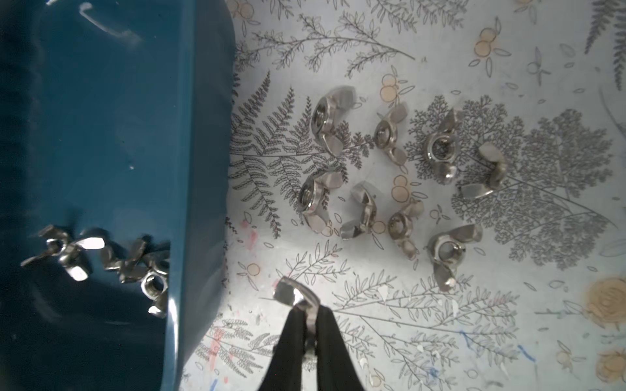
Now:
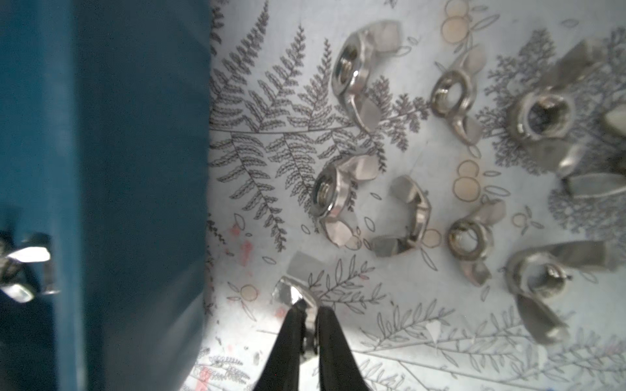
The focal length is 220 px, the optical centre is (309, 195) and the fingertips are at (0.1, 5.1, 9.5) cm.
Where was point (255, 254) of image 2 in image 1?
[258, 241]
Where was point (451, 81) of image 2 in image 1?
[383, 127]
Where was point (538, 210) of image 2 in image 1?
[445, 207]
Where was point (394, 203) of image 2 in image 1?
[353, 203]
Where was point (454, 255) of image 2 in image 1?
[392, 238]
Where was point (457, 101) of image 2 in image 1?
[387, 139]
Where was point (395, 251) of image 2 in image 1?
[353, 234]
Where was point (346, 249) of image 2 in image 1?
[322, 235]
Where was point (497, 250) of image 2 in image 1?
[422, 234]
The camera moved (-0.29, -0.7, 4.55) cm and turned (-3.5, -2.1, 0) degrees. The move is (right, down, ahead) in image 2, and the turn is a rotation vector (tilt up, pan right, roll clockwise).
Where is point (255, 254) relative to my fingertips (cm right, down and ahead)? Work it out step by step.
In image 1: (258, 241)
Lens distortion: small
Without the rotation = (258, 241) rotated by (3.5, 2.1, 0) degrees = (267, 227)
Parallax in y = 227 - 254 = -27 px
Pixels from centre = 227 - 195 = 32 px
Depth = (focal length · move down - pixels from centre · move ahead) / parallax = (220 · (-0.7) - 32 · 4.55) / (-27) = (-154 - 145.6) / (-27) = -299.6 / (-27) = 11.1 cm
Right of the camera ≈ -2.8 cm
Down from the camera ≈ 2.8 cm
Offset = (right, down, depth) - fingertips = (-2.8, 2.8, 11.1) - (0.1, 5.1, 9.5) = (-2.9, -2.3, 1.6) cm
Is that point where the fingertips would close? no
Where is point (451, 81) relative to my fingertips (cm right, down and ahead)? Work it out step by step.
In image 1: (383, 127)
Lens distortion: small
Without the rotation = (383, 127) rotated by (3.5, 2.1, 0) degrees = (394, 111)
Parallax in x = 394 - 451 = -57 px
Pixels from centre = 394 - 309 = 85 px
Depth = (focal length · move right - pixels from centre · move ahead) / parallax = (220 · (-0.29) - 85 · 4.55) / (-57) = (-63.8 - 386.75) / (-57) = -450.55 / (-57) = 7.9 cm
Right of the camera ≈ 5.1 cm
Down from the camera ≈ -3.8 cm
Offset = (right, down, depth) - fingertips = (5.1, -3.8, 7.9) - (0.1, 5.1, 9.5) = (5.0, -8.9, -1.6) cm
Is that point where the fingertips would close? no
